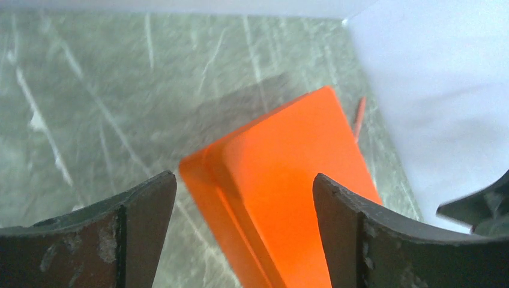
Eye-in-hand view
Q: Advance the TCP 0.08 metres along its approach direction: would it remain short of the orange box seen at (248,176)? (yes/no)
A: no
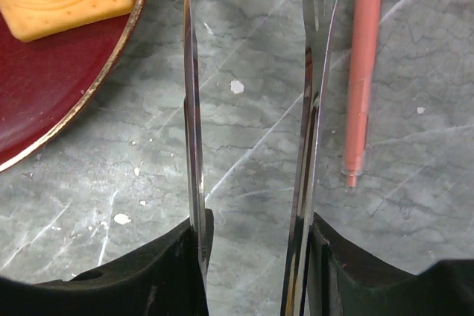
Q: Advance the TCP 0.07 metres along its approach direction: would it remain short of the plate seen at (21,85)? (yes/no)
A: no
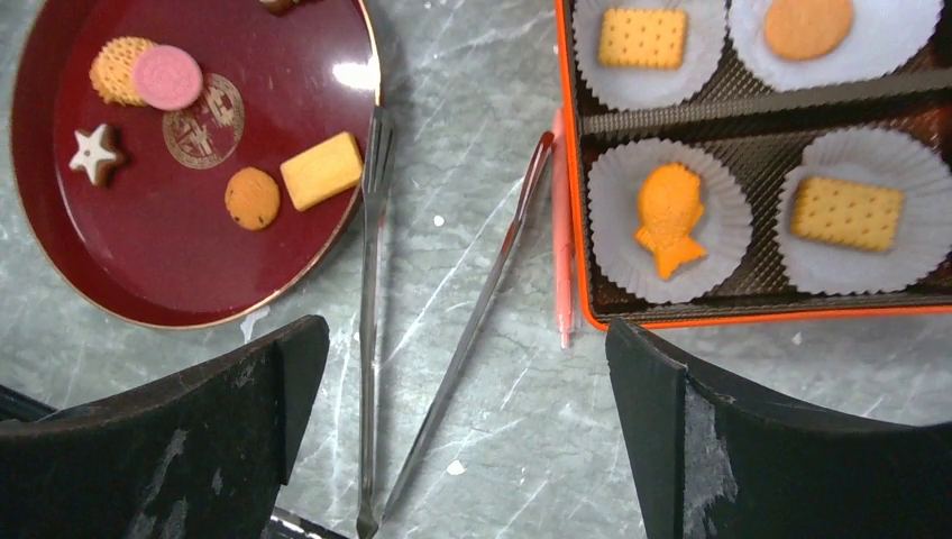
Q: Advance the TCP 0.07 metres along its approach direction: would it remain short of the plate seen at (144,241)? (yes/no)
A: yes
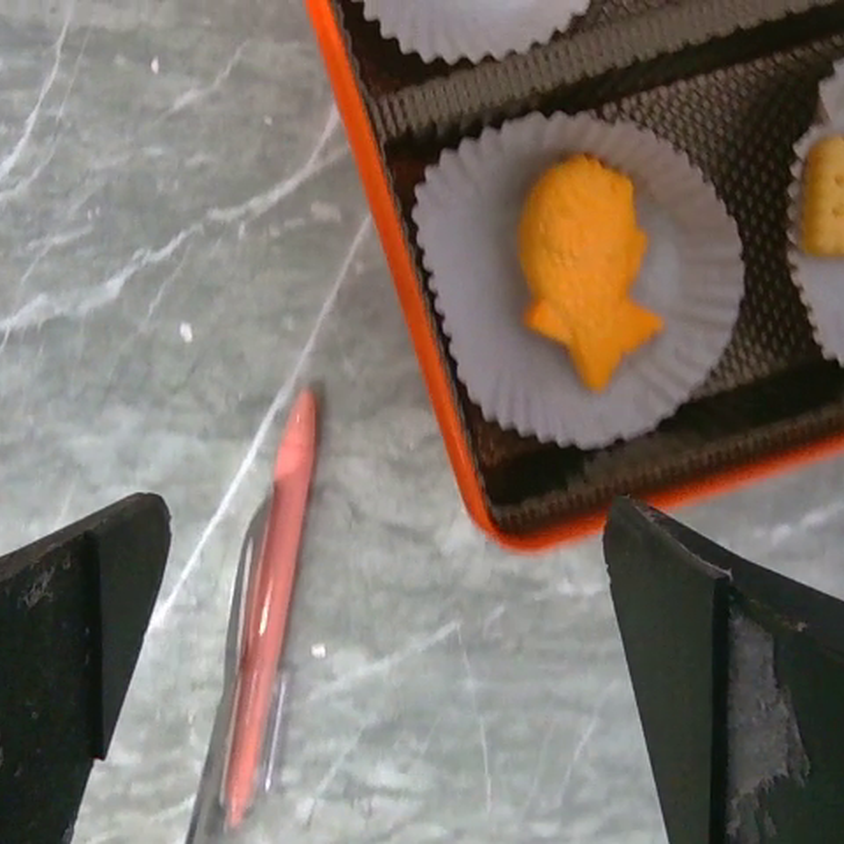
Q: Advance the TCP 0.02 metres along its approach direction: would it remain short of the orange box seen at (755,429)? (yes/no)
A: yes
